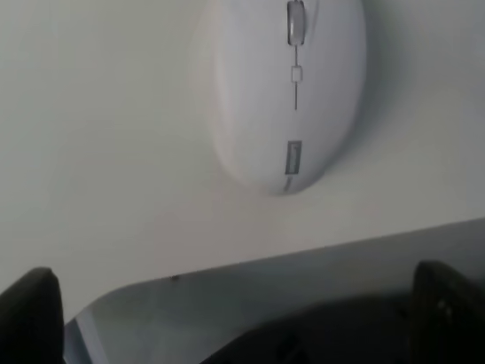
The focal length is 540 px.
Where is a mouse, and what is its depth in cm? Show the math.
Location: (288, 46)
Edges: (213, 75), (363, 79)
Apparent size = √((363 - 213)² + (79 - 75)²) = 150 px
Real size ≈ 6.1 cm
Depth = focal length × real size / apparent size = 540 × 6.1 / 150 = 22.0 cm
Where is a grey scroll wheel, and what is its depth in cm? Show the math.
Location: (296, 11)
Edges: (297, 1), (297, 45)
Apparent size = 45 - 1 = 44 px
Real size ≈ 1.7 cm
Depth = focal length × real size / apparent size = 540 × 1.7 / 44 = 20.9 cm
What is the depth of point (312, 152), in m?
0.220
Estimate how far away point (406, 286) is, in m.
0.297
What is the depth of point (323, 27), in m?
0.209
